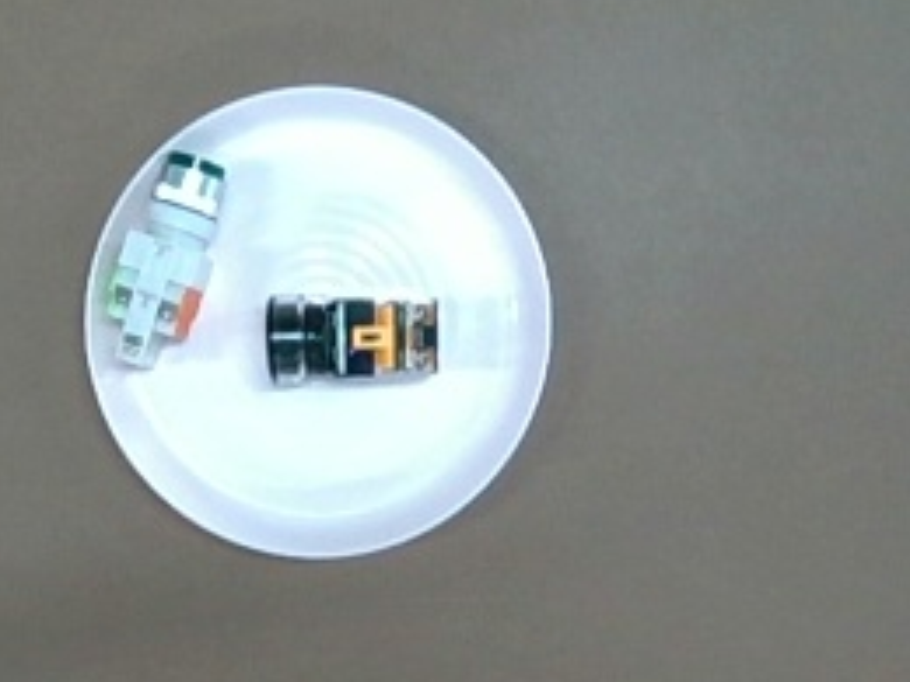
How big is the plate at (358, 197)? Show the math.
Real size ≈ 18.4 cm
Opposite edges: (109, 426), (525, 218)
Size in the image = √((525 - 109)² + (426 - 218)²) = 465 px
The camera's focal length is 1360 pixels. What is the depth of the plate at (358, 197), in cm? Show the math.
Depth = focal length · real size / size in the image = 1360 · 18.4 / 465 = 53.8 cm
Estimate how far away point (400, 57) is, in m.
0.535
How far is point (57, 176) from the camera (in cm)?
54.7
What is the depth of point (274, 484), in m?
0.558
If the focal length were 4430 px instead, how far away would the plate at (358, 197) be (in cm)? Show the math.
Depth = focal length · real size / size in the image = 4430 · 18.4 / 465 = 175.3 cm
